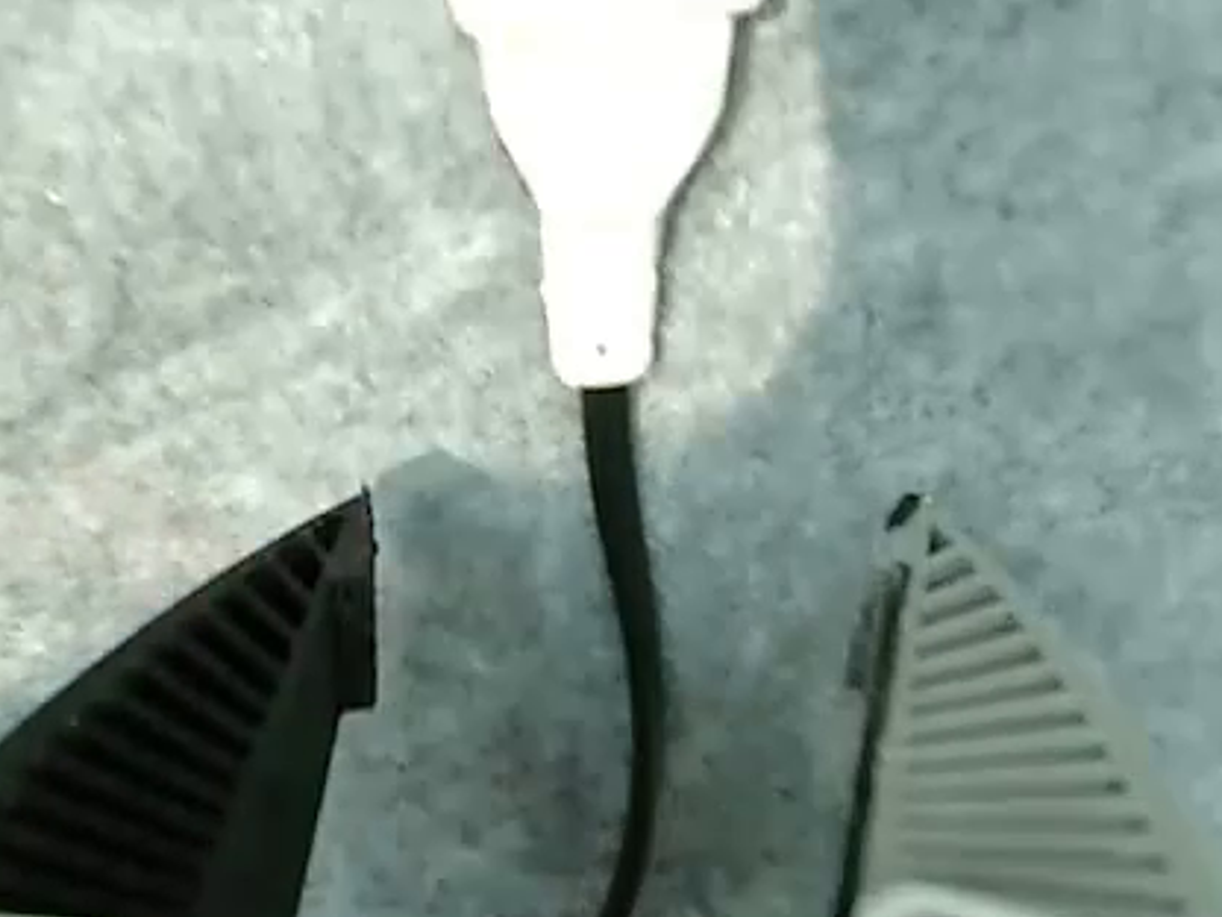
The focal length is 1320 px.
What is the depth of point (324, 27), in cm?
10.9
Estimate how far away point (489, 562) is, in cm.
13.6
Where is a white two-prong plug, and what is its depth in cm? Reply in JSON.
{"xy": [603, 24], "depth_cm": 10.9}
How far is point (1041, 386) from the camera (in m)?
0.128
